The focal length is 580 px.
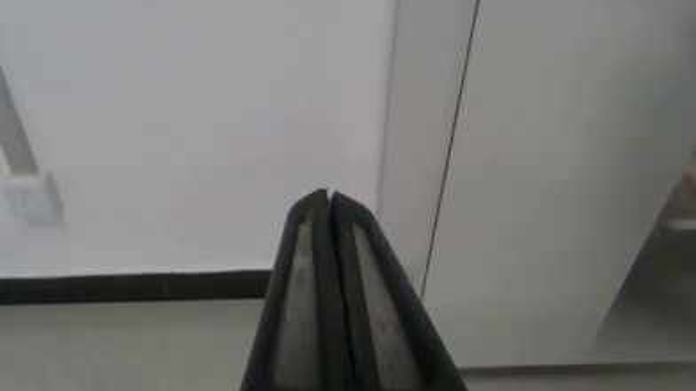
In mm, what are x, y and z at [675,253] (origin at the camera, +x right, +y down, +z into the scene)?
(500, 91, 956)

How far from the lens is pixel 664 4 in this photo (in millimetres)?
468

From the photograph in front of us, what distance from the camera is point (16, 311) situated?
37.30 inches

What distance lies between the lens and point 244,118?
2.588 feet

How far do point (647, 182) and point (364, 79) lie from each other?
34.9 centimetres

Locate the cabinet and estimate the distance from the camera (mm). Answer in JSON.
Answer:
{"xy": [569, 141], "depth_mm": 539}

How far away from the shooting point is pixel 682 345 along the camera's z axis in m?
0.832

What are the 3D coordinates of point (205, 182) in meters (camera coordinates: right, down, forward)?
(-0.211, -0.020, 0.847)

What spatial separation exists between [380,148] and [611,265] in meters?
0.332

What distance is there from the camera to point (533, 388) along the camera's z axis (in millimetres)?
876

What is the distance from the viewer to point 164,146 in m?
0.800

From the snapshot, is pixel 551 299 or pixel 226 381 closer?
pixel 551 299

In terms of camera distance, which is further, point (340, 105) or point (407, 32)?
point (340, 105)

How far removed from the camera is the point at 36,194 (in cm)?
79.8

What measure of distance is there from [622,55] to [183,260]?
69.0cm

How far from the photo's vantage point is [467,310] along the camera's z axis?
0.677 meters

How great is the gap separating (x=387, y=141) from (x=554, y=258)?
0.848 ft

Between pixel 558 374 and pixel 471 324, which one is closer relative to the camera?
pixel 471 324
